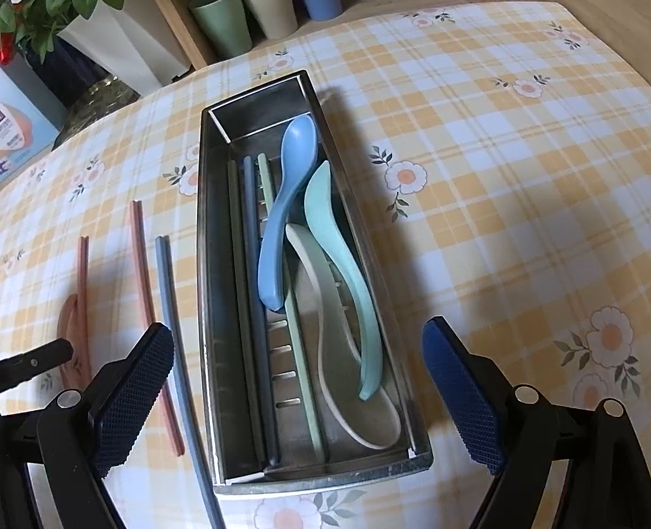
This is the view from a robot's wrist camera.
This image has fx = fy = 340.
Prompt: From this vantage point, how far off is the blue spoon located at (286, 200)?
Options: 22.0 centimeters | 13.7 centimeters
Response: 22.0 centimeters

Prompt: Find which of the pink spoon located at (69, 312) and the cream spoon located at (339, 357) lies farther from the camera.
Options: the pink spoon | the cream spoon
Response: the pink spoon

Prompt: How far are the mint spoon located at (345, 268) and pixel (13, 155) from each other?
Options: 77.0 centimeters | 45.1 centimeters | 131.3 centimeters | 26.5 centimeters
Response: 77.0 centimeters

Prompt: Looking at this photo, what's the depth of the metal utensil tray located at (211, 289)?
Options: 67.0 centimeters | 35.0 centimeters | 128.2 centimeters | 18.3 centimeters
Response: 18.3 centimeters

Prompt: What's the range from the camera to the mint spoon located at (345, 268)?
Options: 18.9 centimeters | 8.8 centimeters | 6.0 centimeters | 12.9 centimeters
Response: 18.9 centimeters

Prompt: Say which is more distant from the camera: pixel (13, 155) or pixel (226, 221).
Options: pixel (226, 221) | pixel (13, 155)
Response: pixel (13, 155)

